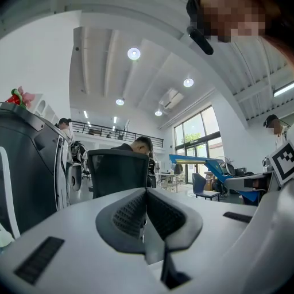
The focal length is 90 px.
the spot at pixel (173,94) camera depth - 4.82 m
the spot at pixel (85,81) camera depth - 3.96 m
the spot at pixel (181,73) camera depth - 3.76 m
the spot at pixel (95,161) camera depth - 0.61 m
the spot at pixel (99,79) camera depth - 4.36 m
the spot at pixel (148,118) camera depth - 7.30 m
